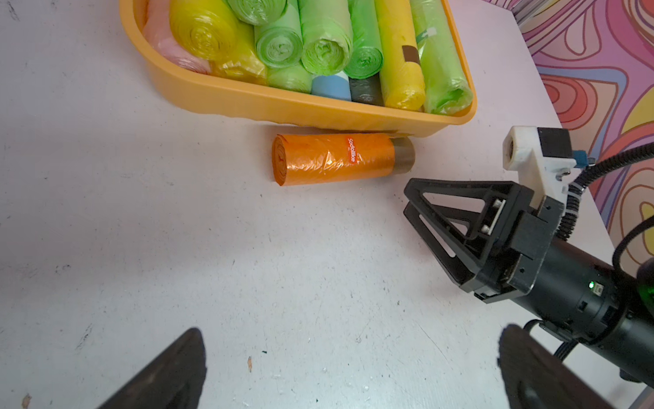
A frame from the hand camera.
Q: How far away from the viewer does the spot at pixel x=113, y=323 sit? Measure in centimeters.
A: Roughly 21.4cm.
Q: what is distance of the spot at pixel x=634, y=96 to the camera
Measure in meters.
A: The camera is 0.503m from the spot at pixel x=634, y=96.
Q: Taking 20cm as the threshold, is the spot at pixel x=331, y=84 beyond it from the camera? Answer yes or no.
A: yes
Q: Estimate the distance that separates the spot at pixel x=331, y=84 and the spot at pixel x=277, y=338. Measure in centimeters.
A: It comes to 21.9cm.
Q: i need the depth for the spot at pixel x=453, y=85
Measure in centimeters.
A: The depth is 29.2cm.
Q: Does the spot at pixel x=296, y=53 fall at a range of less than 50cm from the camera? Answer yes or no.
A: yes
